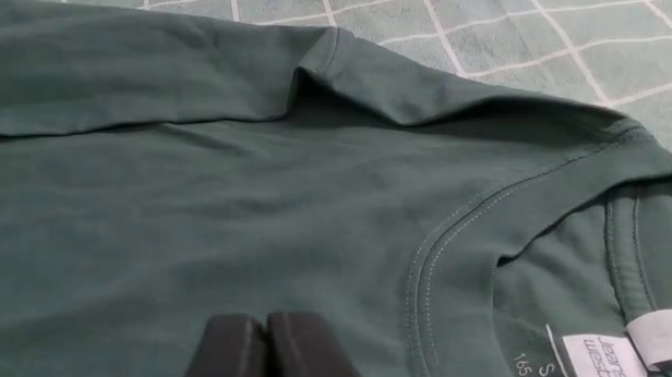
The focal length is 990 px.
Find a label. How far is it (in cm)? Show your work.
Location: (604, 359)
Endpoints: (570, 361), (637, 356)
Size in pixels = √((637 − 570)² + (361 − 356)²) = 67 px
Real size ≈ 2.0 cm
Distance from the camera = focal length × real size ÷ size in pixels = 990 × 2.0 ÷ 67 = 29.6 cm
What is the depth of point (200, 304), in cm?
34.4
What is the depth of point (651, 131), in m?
0.393
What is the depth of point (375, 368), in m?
0.309
